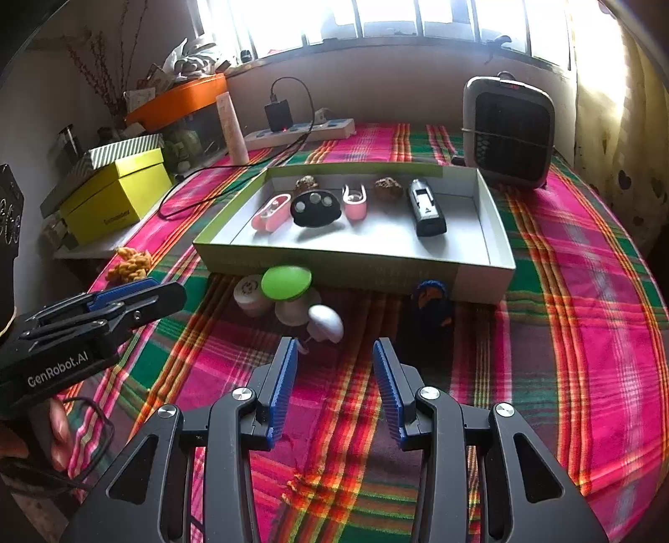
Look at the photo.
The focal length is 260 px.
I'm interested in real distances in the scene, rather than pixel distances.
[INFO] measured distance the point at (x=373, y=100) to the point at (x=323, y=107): 12.5 cm.
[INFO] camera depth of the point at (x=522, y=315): 13.9 cm.
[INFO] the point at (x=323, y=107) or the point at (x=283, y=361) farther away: The point at (x=323, y=107).
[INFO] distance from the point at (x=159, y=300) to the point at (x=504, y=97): 35.7 cm.
